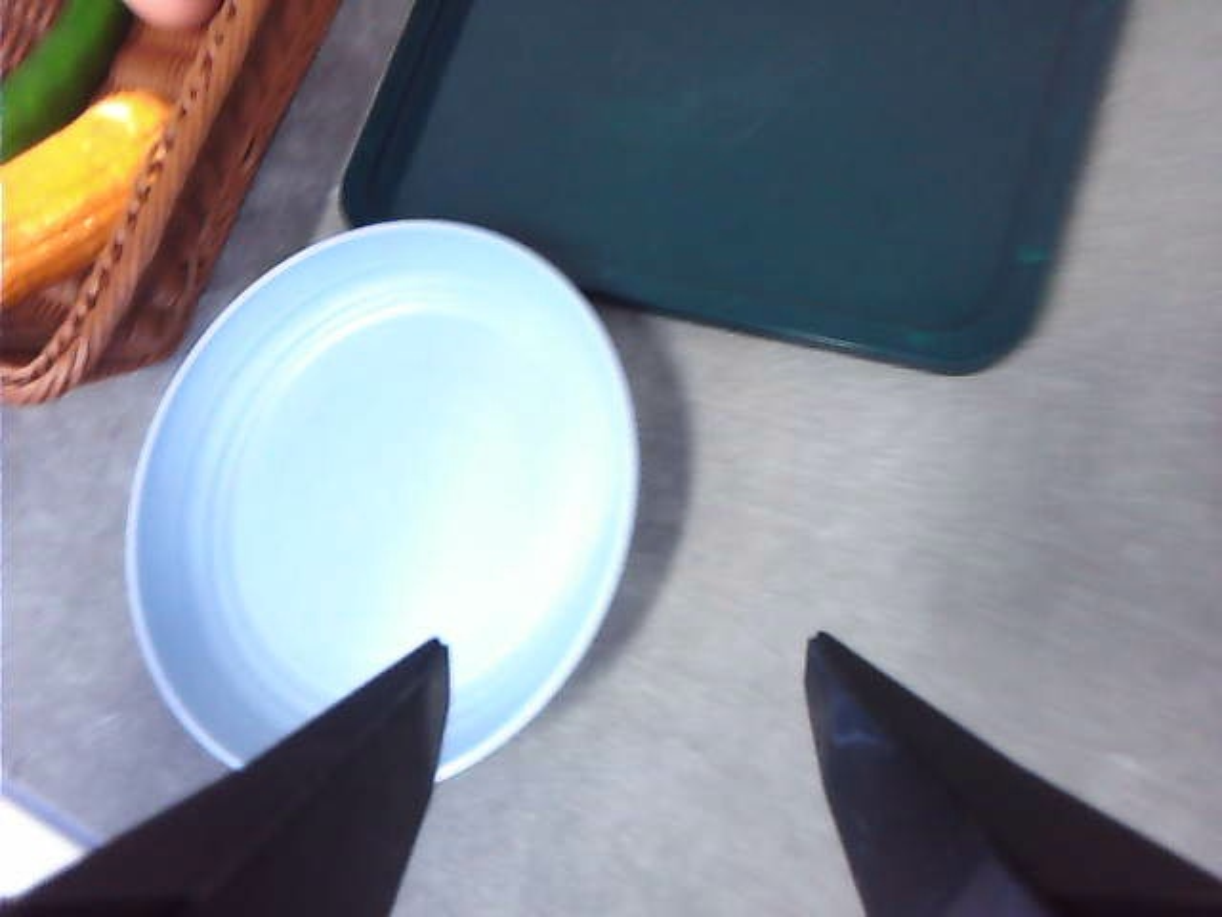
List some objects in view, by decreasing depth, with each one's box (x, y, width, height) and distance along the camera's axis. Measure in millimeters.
1. green cucumber: [0, 0, 130, 162], 375 mm
2. white object: [0, 795, 84, 103], 331 mm
3. light blue plate: [126, 222, 512, 556], 328 mm
4. brown wicker basket: [0, 0, 338, 403], 316 mm
5. dark green tray: [342, 0, 783, 373], 294 mm

